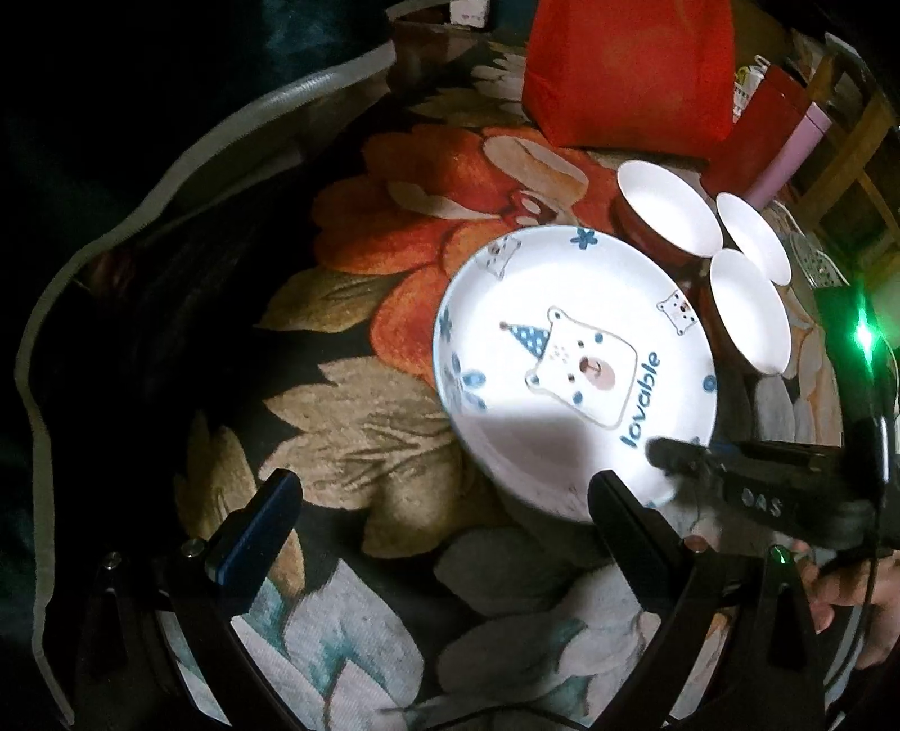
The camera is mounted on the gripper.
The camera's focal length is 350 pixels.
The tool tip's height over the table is 6.5 cm.
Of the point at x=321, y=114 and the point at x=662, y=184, the point at x=662, y=184 is higher.
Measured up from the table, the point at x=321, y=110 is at 1.7 cm.
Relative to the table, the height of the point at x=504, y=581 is 0.0 cm.
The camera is 20.0 cm above the table.
